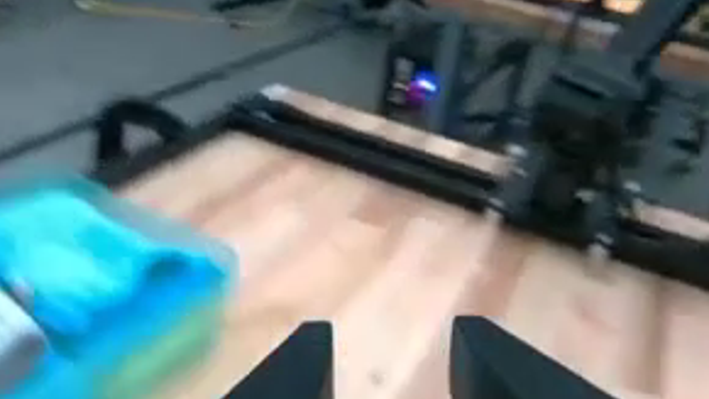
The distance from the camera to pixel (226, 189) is 75.5 cm.
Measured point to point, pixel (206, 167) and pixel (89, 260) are 30.3 cm apart.
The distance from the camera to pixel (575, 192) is 78.2 cm.
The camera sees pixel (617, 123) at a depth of 73.5 cm.
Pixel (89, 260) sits 49.1 cm from the camera.
